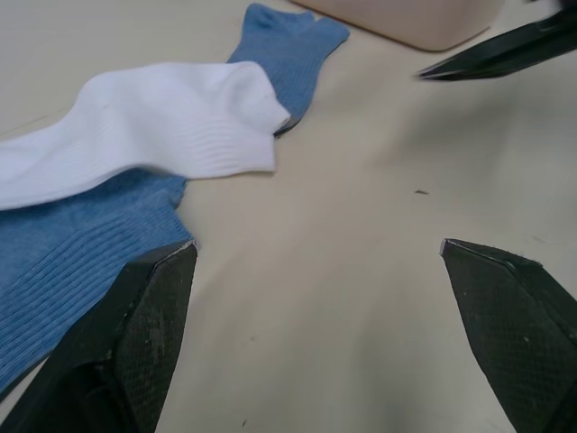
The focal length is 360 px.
Prompt: Which object, the surface at [251, 331] or the surface at [272, 55], has more distance to the camera?
Response: The surface at [272, 55].

Prompt: Of the surface at [32, 210] and the surface at [140, 391], which one is farther from the camera?
Response: The surface at [32, 210].

Prompt: Distance of the surface at [300, 353] from camera < 70 mm? Yes or no?
Response: No.

Prompt: Find the depth of the surface at [31, 249].
Response: About 153 mm.

Prompt: What distance is the surface at [497, 61] from the camera at?
Response: About 163 mm.

Prompt: Estimate the distance that separates the surface at [31, 249] and the surface at [272, 55].
Response: About 235 mm.

